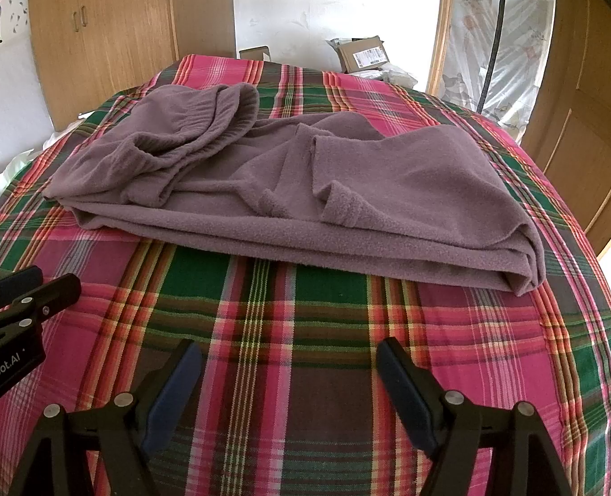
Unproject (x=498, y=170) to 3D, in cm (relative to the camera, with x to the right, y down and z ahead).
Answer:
(23.2, -9.6, 26.4)

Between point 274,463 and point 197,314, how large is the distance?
8.2cm

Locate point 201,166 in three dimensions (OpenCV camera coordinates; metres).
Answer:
(-0.076, -0.062, 0.191)

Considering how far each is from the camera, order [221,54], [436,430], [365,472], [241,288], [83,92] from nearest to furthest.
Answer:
1. [436,430]
2. [365,472]
3. [241,288]
4. [83,92]
5. [221,54]

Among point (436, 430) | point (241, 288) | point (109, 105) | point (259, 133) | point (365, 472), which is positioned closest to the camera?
point (436, 430)

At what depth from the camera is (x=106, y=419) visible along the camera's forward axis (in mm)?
52

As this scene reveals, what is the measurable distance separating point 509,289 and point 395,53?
5.138ft

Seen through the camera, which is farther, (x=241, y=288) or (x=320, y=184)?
(x=320, y=184)

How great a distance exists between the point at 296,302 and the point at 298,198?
0.209 feet

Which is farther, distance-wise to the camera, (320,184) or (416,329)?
(320,184)

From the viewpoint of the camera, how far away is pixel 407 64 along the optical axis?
4.045ft

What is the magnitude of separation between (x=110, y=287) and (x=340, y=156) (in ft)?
0.554

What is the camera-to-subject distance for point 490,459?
80 millimetres

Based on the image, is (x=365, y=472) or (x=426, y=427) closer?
(x=426, y=427)

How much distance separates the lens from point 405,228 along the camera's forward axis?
0.129 meters

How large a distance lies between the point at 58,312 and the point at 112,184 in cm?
9.1

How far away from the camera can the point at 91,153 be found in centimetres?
16.9

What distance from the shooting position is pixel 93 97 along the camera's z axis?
68.6 cm

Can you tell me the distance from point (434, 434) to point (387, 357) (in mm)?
45

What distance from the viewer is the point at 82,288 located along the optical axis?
5.26 inches

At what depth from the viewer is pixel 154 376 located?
0.252 feet

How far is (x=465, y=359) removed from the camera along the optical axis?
0.118m

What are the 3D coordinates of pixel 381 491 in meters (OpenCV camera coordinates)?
(0.034, 0.098, 0.077)
